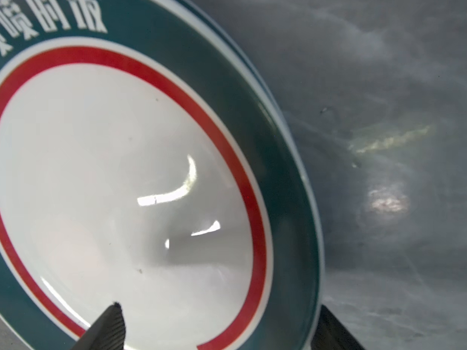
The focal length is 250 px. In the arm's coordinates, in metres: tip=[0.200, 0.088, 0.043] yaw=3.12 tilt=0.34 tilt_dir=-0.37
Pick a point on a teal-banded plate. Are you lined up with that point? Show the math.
Teal-banded plate: at (118, 173)
Going straight down, the gripper lands at: (232, 278)
Gap right in the picture ≈ -0.050 m
Gap up in the picture ≈ 0.042 m
Picture right, in the arm's axes = (cos(yaw), sin(yaw)) = (cos(3.12), sin(3.12)) = (-1.000, 0.022)
Picture up, in the arm's axes = (-sin(yaw), cos(yaw)) = (-0.022, -1.000)
Move = gap right × picture right + gap up × picture up = -0.050 × (-1.000, 0.022) + 0.042 × (-0.022, -1.000) = (0.049, -0.043) m
New position = tip + move = (0.200, 0.088) + (0.049, -0.043) = (0.249, 0.045) m
Distance to move = √(0.049² + (-0.043)²) = 0.065 m
Lined up (within 0.02 m)? 0.065 ≥ 0.02, so no
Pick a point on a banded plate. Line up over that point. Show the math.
Banded plate: at (102, 189)
Going straight down, the gripper lands at: (232, 278)
Gap right in the picture ≈ -0.059 m
Gap up in the picture ≈ 0.034 m
Picture right, in the arm's axes = (cos(yaw), sin(yaw)) = (cos(3.12), sin(3.12)) = (-1.000, 0.022)
Picture up, in the arm's axes = (-sin(yaw), cos(yaw)) = (-0.022, -1.000)
Move = gap right × picture right + gap up × picture up = -0.059 × (-1.000, 0.022) + 0.034 × (-0.022, -1.000) = (0.058, -0.035) m
New position = tip + move = (0.200, 0.088) + (0.058, -0.035) = (0.258, 0.053) m
Distance to move = √(0.058² + (-0.035)²) = 0.068 m
Lined up already (within 0.02 m)? 0.068 ≥ 0.02, so no
